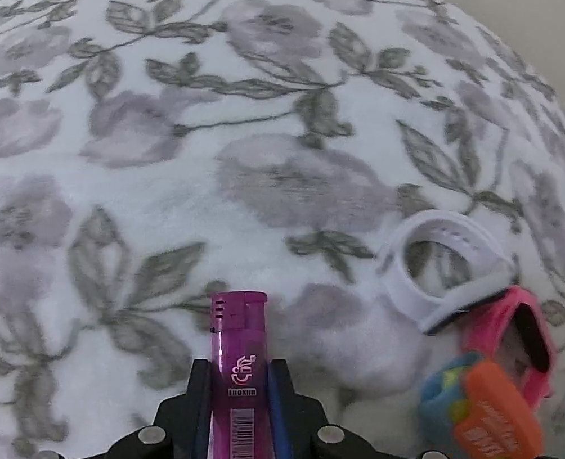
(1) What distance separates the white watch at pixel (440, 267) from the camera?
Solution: approximately 5.9 inches
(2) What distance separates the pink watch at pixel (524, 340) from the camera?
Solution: approximately 5.6 inches
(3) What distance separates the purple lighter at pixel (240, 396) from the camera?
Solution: approximately 4.1 inches
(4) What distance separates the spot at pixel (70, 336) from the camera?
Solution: approximately 4.4 inches
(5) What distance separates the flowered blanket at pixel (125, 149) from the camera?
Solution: approximately 5.8 inches
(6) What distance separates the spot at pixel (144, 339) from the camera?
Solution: approximately 4.7 inches
